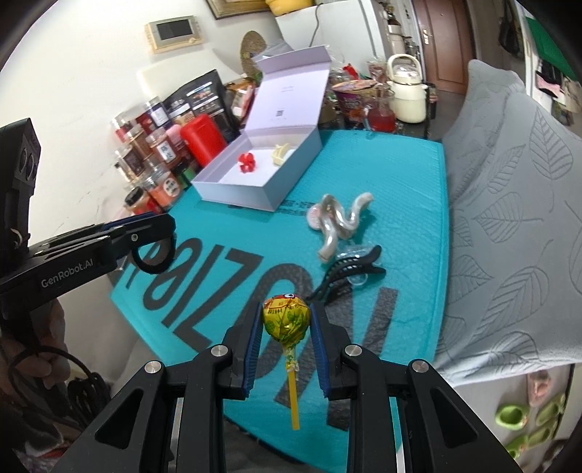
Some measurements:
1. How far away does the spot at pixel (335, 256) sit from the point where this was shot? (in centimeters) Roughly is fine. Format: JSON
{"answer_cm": 29}
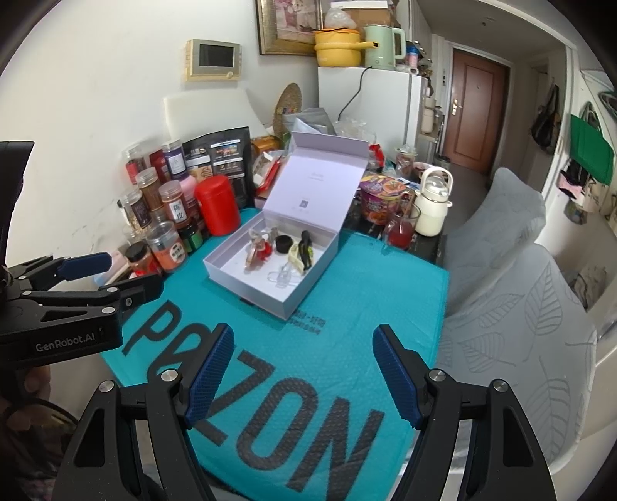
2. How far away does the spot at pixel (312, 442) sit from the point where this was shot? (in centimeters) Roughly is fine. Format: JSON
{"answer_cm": 28}
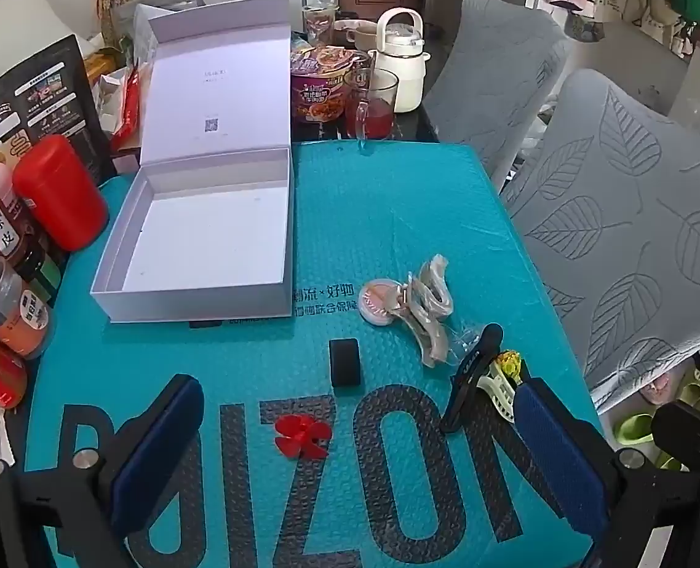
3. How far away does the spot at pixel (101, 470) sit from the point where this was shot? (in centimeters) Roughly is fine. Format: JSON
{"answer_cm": 6}
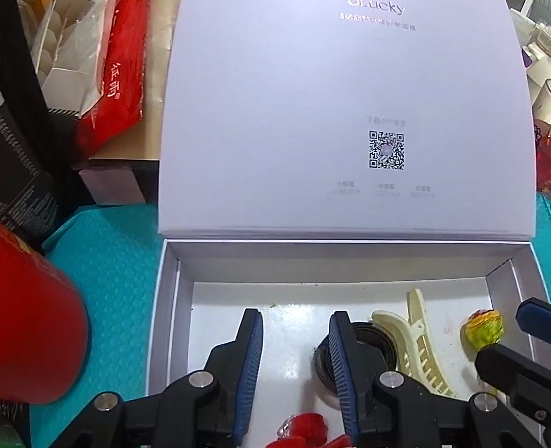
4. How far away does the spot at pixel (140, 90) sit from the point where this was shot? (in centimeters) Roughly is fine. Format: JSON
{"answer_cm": 14}
